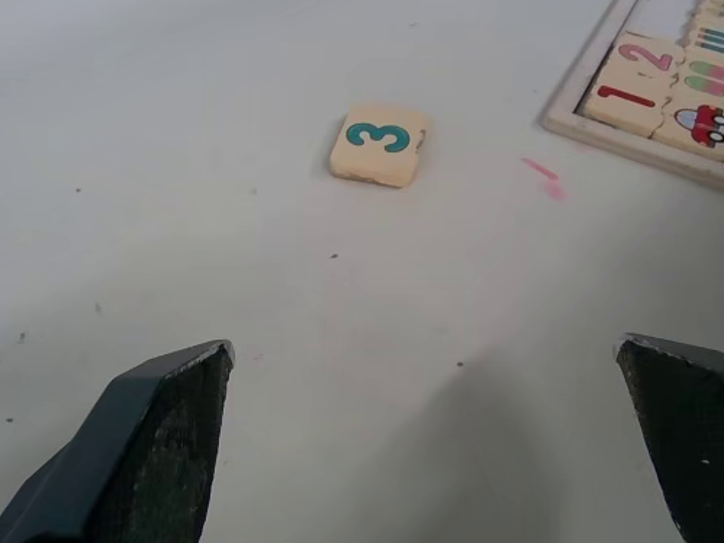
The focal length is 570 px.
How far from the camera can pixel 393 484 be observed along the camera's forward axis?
0.117m

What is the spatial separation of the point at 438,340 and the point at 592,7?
8.65 inches

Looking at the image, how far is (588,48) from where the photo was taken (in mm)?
248

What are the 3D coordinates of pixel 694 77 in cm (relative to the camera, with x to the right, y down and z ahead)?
(13.6, -7.9, 23.1)

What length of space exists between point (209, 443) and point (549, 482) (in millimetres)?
72

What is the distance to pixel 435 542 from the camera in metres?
0.109

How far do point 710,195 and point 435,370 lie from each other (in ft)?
0.398

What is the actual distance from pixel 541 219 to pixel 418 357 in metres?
0.067

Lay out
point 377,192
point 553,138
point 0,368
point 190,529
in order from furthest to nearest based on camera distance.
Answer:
point 553,138
point 377,192
point 0,368
point 190,529

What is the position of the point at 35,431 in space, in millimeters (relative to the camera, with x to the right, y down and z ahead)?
(-70, 34, 121)

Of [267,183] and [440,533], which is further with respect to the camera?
[267,183]

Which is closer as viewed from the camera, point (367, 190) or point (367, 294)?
point (367, 294)

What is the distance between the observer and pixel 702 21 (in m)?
0.269

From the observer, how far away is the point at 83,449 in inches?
2.48

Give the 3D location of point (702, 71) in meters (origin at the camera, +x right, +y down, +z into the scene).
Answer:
(0.142, -0.083, 0.236)

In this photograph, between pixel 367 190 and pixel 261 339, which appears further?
pixel 367 190

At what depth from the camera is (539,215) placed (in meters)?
0.176

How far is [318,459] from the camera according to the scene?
119mm

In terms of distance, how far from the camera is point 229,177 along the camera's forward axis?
0.181 meters

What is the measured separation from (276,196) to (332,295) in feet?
0.141

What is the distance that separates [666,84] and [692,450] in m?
0.192

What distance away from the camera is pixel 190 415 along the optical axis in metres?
0.081

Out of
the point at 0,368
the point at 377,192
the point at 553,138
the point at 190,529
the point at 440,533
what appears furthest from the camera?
the point at 553,138
